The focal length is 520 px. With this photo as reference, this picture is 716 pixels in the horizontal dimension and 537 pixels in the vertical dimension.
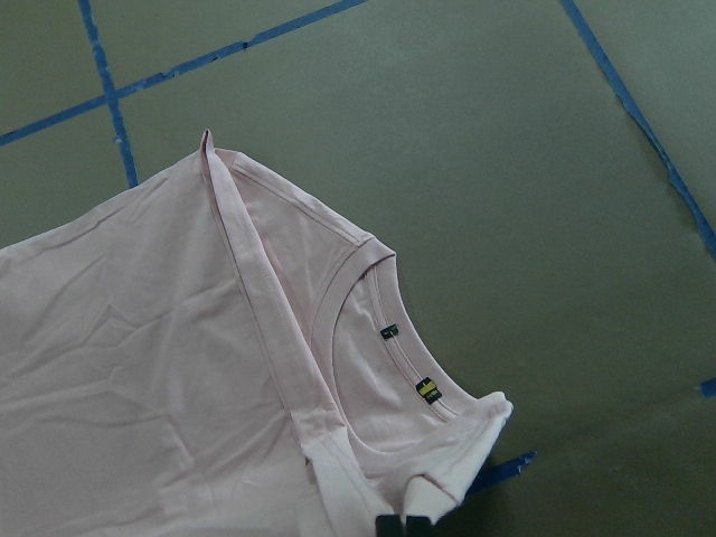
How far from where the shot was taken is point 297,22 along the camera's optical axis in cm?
45.7

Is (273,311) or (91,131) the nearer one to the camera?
(273,311)

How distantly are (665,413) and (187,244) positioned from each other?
36.5 cm

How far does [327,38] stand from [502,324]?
0.28m

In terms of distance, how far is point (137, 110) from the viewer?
449 mm

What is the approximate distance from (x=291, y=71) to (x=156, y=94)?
12.1 cm

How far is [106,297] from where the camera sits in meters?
0.40

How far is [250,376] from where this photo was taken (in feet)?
1.24

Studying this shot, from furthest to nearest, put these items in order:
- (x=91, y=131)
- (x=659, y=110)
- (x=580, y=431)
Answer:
1. (x=91, y=131)
2. (x=659, y=110)
3. (x=580, y=431)

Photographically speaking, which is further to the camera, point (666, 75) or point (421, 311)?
point (666, 75)

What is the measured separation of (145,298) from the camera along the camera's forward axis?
40.1cm

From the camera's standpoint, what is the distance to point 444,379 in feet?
1.19

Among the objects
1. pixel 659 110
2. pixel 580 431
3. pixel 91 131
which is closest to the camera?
pixel 580 431

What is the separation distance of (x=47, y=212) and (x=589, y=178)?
437 mm

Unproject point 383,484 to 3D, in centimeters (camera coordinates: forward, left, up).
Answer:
(27.6, -1.3, -11.6)

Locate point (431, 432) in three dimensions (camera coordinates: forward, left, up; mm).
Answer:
(354, -49, -113)

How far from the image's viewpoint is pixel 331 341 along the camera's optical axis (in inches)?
14.89

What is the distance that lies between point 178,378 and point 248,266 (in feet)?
0.32

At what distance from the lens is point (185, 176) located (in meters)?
0.43

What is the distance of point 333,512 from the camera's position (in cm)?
29.7

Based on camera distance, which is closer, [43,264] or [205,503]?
[205,503]

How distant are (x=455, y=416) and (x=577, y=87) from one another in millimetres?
275

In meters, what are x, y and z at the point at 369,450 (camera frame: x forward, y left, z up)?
(0.350, -0.007, -0.124)
